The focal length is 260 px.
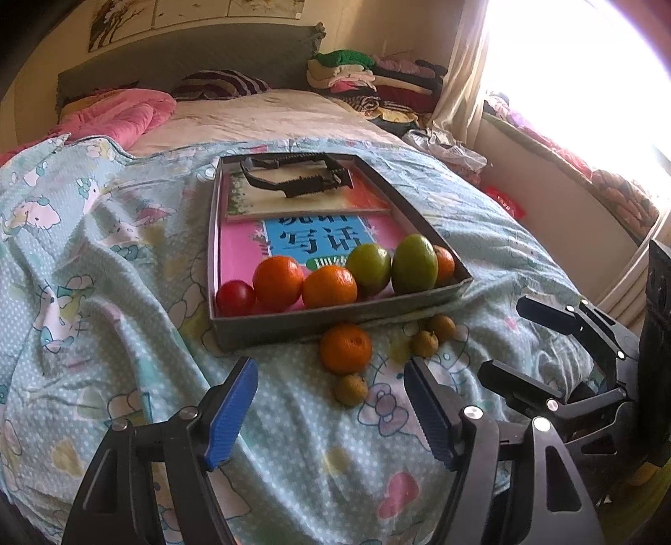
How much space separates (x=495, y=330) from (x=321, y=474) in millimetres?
201

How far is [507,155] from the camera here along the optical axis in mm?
1247

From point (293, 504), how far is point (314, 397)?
76 millimetres

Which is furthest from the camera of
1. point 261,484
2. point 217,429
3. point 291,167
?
point 291,167

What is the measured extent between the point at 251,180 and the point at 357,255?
0.168 m

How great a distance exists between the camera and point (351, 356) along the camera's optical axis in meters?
0.173

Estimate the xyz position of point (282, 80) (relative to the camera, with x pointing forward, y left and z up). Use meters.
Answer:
(1.399, 0.372, 1.579)

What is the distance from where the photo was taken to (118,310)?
14.9 cm

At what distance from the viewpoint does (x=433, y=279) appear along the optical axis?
19.8cm

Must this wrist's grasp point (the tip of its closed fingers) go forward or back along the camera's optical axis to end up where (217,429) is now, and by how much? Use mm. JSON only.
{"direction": "back", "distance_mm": 62}

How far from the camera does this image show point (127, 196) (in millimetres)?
276

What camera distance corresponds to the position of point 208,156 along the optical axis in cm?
38.6

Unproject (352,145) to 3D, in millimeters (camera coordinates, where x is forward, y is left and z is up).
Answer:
(512, -43, 332)

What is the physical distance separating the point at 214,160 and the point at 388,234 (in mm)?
319

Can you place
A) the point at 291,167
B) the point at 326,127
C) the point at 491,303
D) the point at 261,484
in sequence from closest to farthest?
1. the point at 261,484
2. the point at 491,303
3. the point at 291,167
4. the point at 326,127

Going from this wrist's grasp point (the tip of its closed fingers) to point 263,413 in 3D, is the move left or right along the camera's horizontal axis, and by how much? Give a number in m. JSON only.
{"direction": "left", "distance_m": 0.043}

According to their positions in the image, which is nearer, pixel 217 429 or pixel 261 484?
pixel 217 429

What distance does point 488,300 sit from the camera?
9.44 inches

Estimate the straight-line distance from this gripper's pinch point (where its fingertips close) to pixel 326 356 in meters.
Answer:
0.047

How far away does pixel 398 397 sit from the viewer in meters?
0.176

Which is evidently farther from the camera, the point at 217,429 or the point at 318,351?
the point at 318,351

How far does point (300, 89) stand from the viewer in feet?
4.900

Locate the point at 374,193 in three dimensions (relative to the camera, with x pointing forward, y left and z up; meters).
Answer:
(0.342, -0.058, 0.141)

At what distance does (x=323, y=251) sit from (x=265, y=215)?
0.276 feet

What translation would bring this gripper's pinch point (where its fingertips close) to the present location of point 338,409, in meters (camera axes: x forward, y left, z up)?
(0.033, -0.004, -0.045)

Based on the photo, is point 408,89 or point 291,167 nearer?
point 291,167

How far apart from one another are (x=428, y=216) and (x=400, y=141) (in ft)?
1.643
